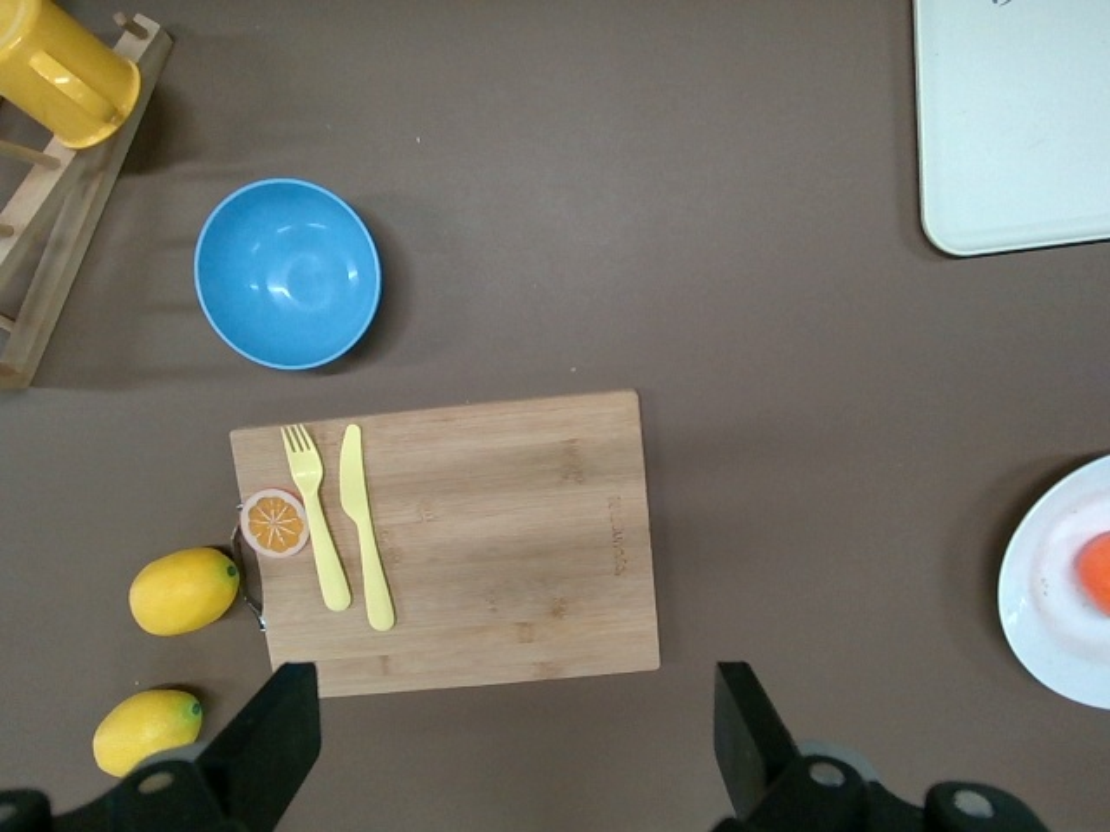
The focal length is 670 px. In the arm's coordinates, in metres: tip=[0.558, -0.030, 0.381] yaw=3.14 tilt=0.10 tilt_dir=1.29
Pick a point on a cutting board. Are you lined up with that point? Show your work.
Cutting board: pixel (510, 503)
Going straight down, the gripper lands at: (559, 416)
Offset right in the image ≈ -0.042 m
Offset up in the image ≈ -0.070 m
Image right, in the arm's axes = (cos(yaw), sin(yaw)) = (cos(3.14), sin(3.14)) = (-1.000, 0.002)
Image up, in the arm's axes = (-sin(yaw), cos(yaw)) = (-0.002, -1.000)
Move = offset right · image right + offset up · image up = -0.042 · (-1.000, 0.002) + (-0.070) · (-0.002, -1.000) = (0.042, 0.070) m
New position = tip + move = (0.558, -0.030) + (0.042, 0.070) = (0.600, 0.040) m
Distance to move = √(0.042² + 0.070²) = 0.082 m
Lined up (within 0.02 m)? 0.082 ≥ 0.02, so no
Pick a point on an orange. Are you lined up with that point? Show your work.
Orange: pixel (271, 519)
Going straight down, the gripper lands at: (559, 416)
Offset right in the image ≈ -0.237 m
Offset up in the image ≈ -0.079 m
Image right, in the arm's axes = (cos(yaw), sin(yaw)) = (cos(3.14), sin(3.14)) = (-1.000, 0.002)
Image up, in the arm's axes = (-sin(yaw), cos(yaw)) = (-0.002, -1.000)
Move = offset right · image right + offset up · image up = -0.237 · (-1.000, 0.002) + (-0.079) · (-0.002, -1.000) = (0.237, 0.079) m
New position = tip + move = (0.558, -0.030) + (0.237, 0.079) = (0.795, 0.049) m
Distance to move = √(0.237² + 0.079²) = 0.250 m
Lined up (within 0.02 m)? 0.250 ≥ 0.02, so no
